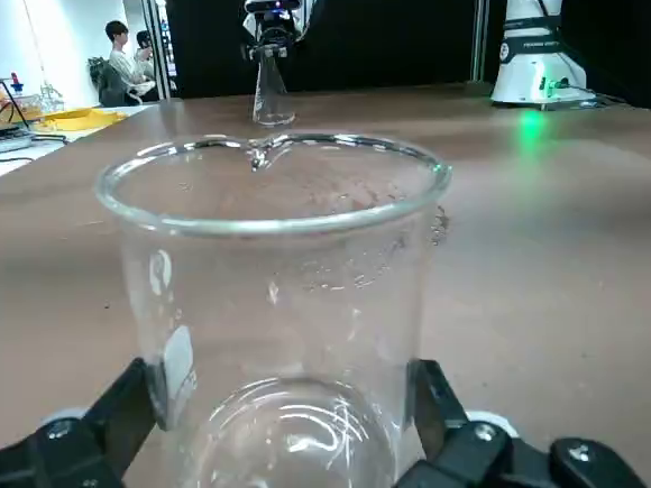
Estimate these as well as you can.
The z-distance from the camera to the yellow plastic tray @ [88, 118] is 109.7 centimeters.
